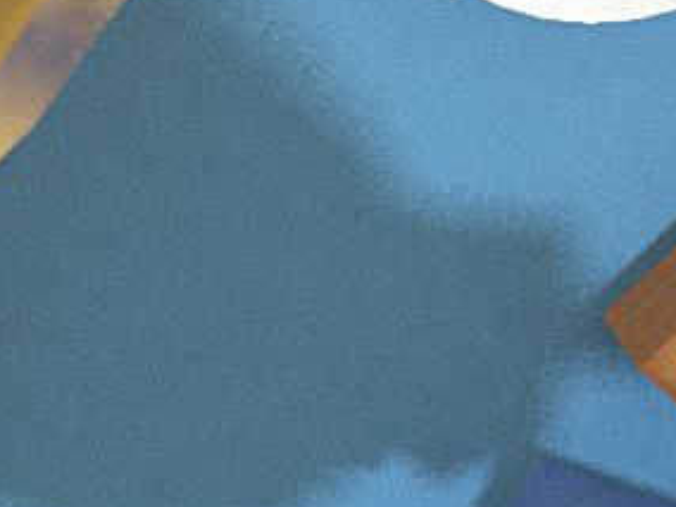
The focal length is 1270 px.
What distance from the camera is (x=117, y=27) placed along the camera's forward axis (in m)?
0.163

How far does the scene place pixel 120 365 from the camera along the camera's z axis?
0.176m

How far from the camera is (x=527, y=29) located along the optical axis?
0.541 ft

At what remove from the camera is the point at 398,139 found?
16.8 centimetres

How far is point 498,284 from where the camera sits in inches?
6.87

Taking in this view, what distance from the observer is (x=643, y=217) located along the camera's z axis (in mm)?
172
